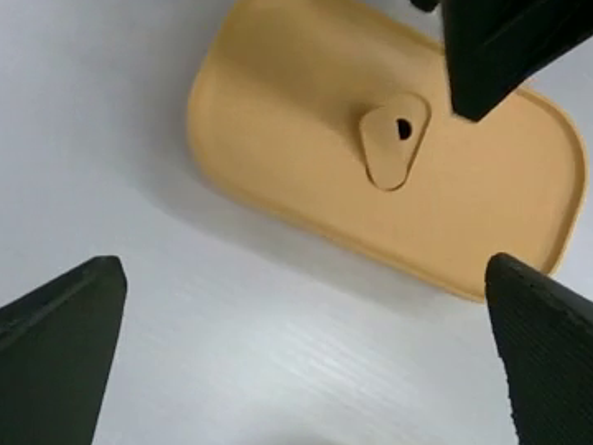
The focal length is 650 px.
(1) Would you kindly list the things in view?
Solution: A yellowish-tan, flat object with rounded corners, a pale grey surface and dark gripper parts at the edges are in view.
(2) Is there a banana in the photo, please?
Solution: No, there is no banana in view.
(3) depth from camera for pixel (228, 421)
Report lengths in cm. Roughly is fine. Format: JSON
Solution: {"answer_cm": 32}
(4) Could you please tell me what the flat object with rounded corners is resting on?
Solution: It is resting on a pale grey surface.
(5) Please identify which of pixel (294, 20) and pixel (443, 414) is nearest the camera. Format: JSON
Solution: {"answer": "pixel (294, 20)"}
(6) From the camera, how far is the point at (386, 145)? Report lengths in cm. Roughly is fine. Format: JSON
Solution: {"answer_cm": 29}
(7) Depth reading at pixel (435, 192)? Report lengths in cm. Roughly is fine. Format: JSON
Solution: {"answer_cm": 30}
